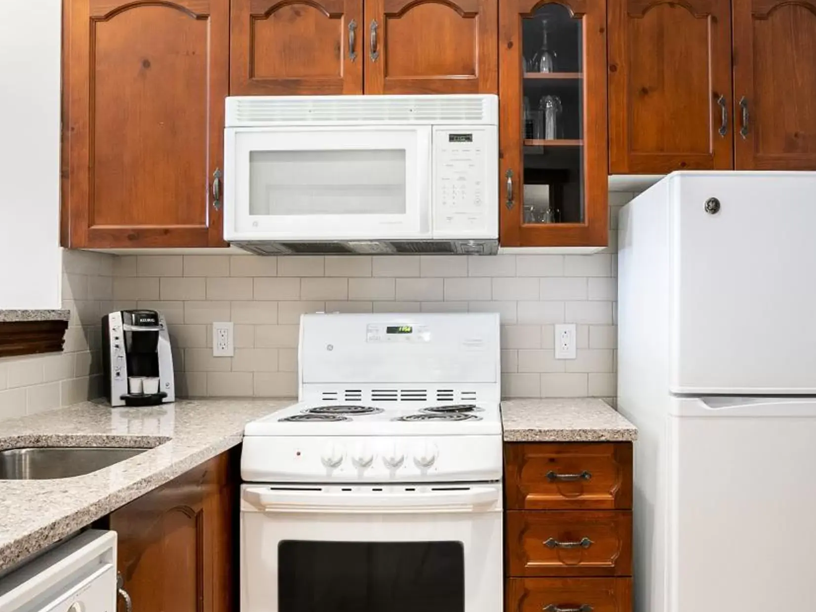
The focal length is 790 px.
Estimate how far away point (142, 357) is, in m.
2.424
